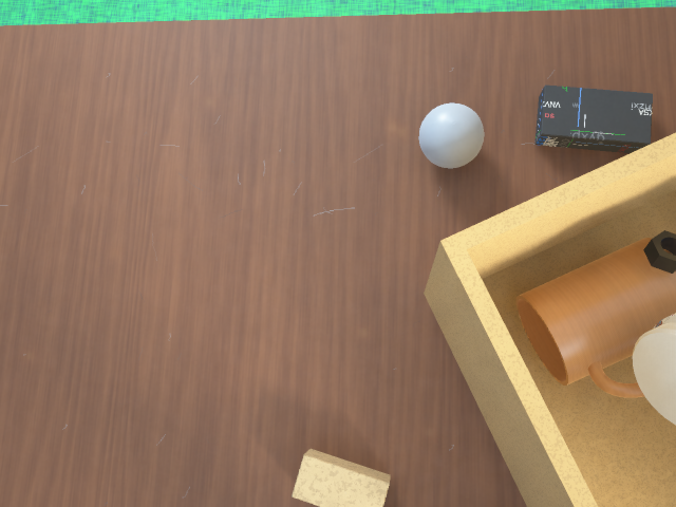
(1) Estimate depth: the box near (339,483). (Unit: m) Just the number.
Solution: 0.460
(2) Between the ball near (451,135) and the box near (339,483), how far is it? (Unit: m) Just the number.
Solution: 0.298
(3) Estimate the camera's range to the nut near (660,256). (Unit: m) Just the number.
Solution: 0.410
